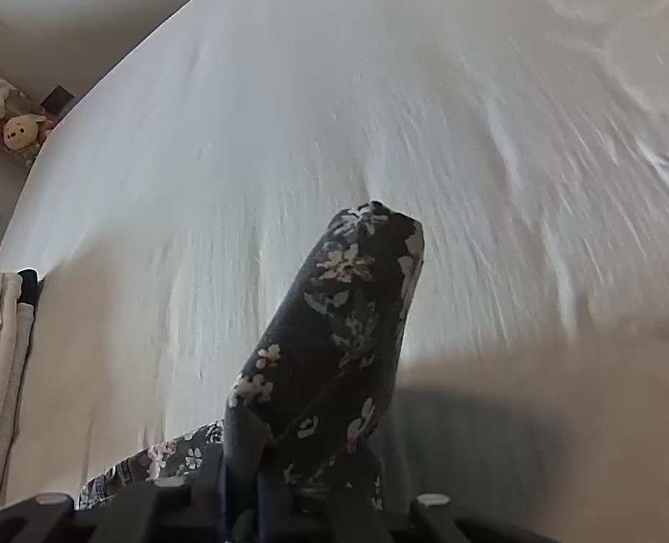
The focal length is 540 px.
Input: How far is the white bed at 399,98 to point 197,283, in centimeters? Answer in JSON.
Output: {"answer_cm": 25.9}
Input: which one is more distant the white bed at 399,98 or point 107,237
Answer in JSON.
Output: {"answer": "point 107,237"}
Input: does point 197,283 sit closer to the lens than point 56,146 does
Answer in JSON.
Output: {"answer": true}
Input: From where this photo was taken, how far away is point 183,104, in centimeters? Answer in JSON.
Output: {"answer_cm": 75.2}
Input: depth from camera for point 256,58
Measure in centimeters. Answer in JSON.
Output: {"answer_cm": 69.4}
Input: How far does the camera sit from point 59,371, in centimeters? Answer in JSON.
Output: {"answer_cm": 58.8}
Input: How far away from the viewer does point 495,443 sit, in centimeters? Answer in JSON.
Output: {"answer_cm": 28.3}
